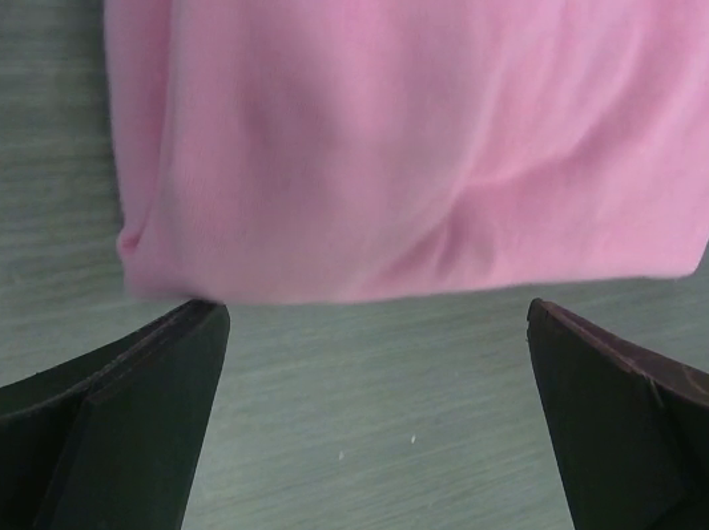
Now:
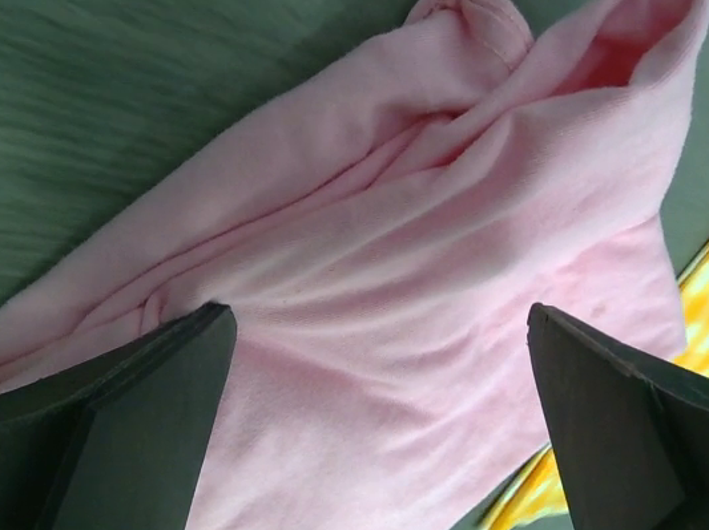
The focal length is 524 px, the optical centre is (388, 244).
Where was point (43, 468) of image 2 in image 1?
on the gripper
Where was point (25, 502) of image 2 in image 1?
on the gripper
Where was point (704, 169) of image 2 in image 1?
out of view
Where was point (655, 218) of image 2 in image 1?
out of view
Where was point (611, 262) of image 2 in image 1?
out of view
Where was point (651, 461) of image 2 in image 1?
on the gripper
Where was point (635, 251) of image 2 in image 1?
out of view
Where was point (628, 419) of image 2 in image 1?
on the gripper
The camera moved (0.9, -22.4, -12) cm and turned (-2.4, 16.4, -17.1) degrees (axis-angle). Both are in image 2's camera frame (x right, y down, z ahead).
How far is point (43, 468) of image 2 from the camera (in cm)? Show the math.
In image 1: it moves with the camera, so can't triangulate
Estimated depth ~ 6.4 cm
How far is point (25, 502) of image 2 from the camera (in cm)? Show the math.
In image 1: it moves with the camera, so can't triangulate
Estimated depth ~ 6.2 cm
